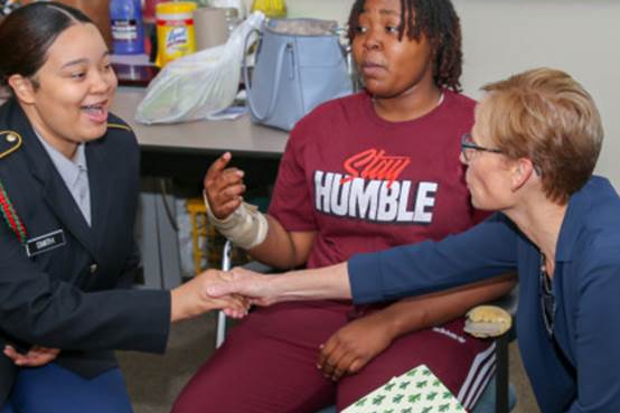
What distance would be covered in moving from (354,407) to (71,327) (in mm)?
494

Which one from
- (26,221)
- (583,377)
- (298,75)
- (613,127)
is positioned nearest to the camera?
(583,377)

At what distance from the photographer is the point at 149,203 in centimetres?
416

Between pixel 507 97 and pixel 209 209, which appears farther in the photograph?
pixel 209 209

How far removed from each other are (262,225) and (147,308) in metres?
0.37

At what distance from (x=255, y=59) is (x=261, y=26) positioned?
0.09 metres

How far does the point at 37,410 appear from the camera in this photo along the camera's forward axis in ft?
7.51

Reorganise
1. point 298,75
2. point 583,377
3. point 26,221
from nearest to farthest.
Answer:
point 583,377 < point 26,221 < point 298,75

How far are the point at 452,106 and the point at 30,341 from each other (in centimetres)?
91

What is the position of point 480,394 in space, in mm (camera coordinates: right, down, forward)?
(310, 342, 2359)

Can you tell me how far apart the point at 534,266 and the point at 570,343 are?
6.0 inches

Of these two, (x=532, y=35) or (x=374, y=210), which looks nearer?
(x=374, y=210)

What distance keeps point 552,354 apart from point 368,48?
76 centimetres

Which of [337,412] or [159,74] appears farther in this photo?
[159,74]

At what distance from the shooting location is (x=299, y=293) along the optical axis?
94.7 inches

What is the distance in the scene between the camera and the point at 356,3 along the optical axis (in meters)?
2.65

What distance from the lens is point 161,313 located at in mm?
2265

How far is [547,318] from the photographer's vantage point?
207cm

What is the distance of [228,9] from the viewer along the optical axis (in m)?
4.20

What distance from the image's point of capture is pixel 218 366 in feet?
7.88

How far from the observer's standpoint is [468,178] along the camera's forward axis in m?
2.03

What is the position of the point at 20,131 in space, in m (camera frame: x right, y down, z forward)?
(-0.50, -0.13, 2.30)

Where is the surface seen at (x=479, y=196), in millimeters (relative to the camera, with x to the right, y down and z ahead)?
(261, -16, 2003)
